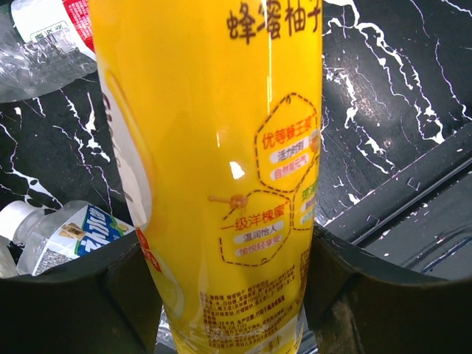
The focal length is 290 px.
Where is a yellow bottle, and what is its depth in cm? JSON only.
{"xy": [210, 82], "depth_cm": 5.7}
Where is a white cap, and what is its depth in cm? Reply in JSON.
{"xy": [17, 210], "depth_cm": 22.6}
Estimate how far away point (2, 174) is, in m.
0.263
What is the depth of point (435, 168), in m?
0.296
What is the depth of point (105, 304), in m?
0.071
